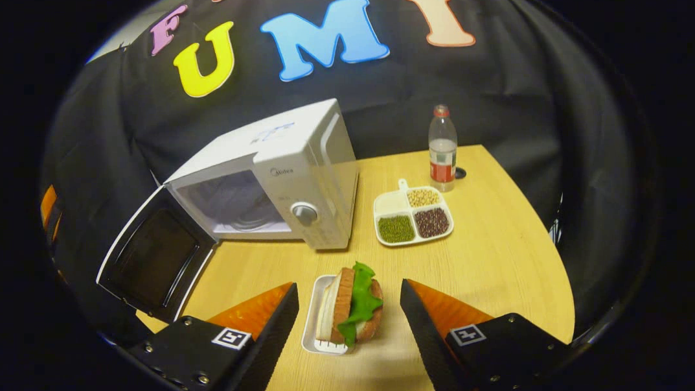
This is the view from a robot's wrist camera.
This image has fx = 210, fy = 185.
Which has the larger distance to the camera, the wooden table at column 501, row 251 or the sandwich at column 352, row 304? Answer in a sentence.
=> Of the wooden table at column 501, row 251 and the sandwich at column 352, row 304, the more remote from the camera is the wooden table.
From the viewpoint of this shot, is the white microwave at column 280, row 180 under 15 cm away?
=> no
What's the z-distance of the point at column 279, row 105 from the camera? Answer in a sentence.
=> The distance between the lens and the point at column 279, row 105 is 58.6 cm.
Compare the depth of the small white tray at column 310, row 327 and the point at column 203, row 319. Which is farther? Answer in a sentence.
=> Between the small white tray at column 310, row 327 and the point at column 203, row 319, the one lying at greater depth is the point at column 203, row 319.
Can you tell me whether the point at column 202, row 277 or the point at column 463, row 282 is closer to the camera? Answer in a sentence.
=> In the depth comparison of the point at column 202, row 277 and the point at column 463, row 282, the closer one is the point at column 463, row 282.
